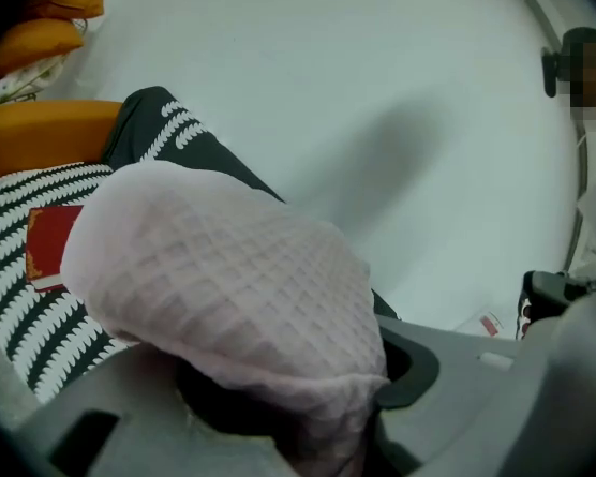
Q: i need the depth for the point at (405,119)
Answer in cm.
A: Looks like 35.8 cm.
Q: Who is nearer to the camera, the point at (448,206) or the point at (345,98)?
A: The point at (345,98) is closer.
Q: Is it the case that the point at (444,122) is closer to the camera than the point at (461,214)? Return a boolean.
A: True
